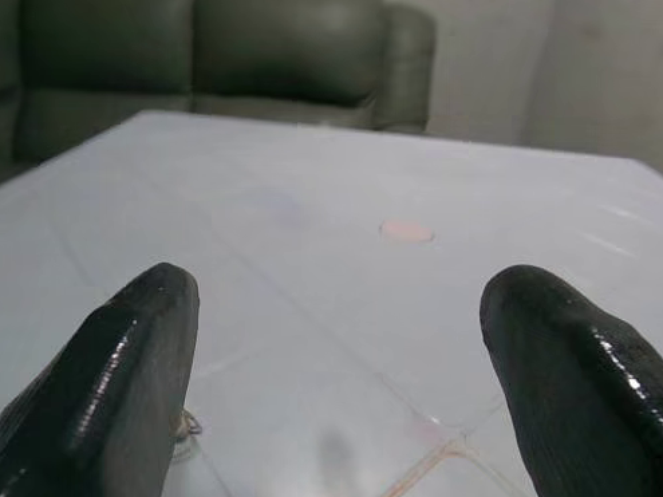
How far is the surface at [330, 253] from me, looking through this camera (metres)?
Roughly 0.435 m.
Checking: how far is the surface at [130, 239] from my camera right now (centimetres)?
Around 42.1 cm.
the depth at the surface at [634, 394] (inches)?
About 2.6 in from the camera.
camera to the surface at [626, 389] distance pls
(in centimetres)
About 6.6 cm.
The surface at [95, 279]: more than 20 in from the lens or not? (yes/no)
no
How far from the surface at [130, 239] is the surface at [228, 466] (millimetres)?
About 248 mm apart.
